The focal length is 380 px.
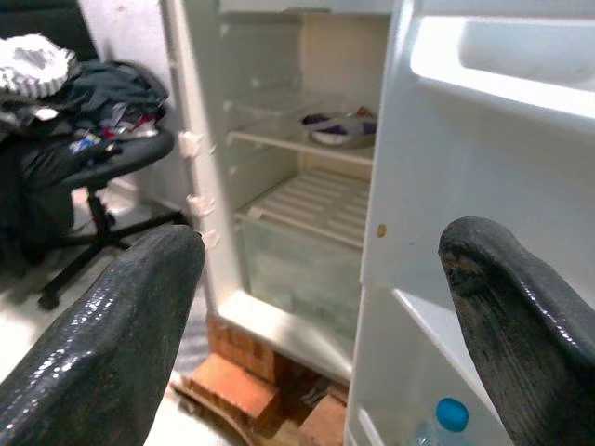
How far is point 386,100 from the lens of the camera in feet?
0.992

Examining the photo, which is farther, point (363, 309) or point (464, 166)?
point (363, 309)

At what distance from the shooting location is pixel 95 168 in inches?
42.13

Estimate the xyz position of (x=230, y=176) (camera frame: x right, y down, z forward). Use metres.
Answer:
(-0.132, -0.087, 0.765)

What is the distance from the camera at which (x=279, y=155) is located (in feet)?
2.953

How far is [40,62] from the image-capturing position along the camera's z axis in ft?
3.654

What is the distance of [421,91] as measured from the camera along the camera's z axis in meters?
0.288

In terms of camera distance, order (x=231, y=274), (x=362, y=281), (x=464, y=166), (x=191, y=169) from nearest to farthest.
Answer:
1. (x=464, y=166)
2. (x=362, y=281)
3. (x=191, y=169)
4. (x=231, y=274)

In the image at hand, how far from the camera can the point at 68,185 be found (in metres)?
1.023

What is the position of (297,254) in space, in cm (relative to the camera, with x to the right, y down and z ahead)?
(0.6, 7.2, 77.0)

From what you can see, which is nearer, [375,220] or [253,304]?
[375,220]

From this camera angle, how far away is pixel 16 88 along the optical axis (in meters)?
1.027

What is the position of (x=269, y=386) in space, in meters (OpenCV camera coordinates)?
(-0.063, 0.407, 0.908)

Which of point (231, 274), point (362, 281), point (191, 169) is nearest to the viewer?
point (362, 281)

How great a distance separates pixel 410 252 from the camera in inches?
14.77

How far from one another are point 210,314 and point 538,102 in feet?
2.667

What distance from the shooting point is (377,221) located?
1.188 ft

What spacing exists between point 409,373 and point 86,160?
1.001 metres

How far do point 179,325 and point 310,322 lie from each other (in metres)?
0.788

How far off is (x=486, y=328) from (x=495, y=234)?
20 mm

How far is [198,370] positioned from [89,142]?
2.286 ft

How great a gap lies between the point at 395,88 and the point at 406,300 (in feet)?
0.664
